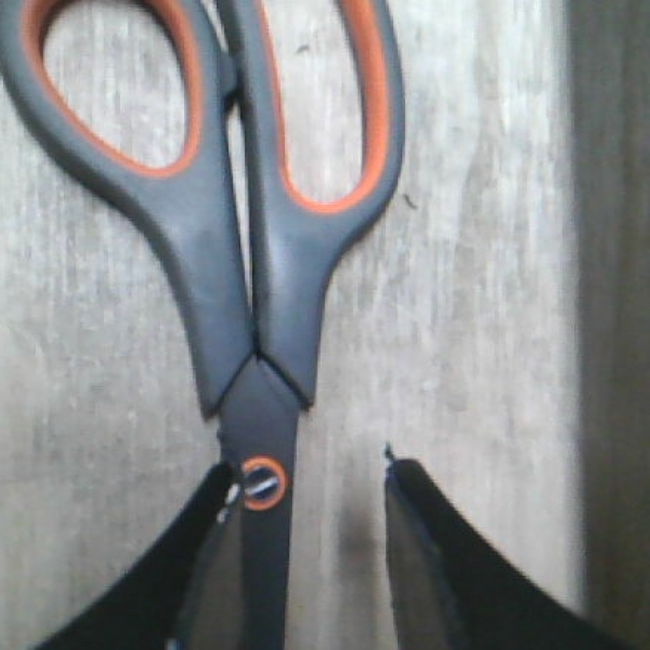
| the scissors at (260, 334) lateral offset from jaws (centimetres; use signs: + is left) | 1.3 |
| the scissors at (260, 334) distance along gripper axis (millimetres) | 39 |
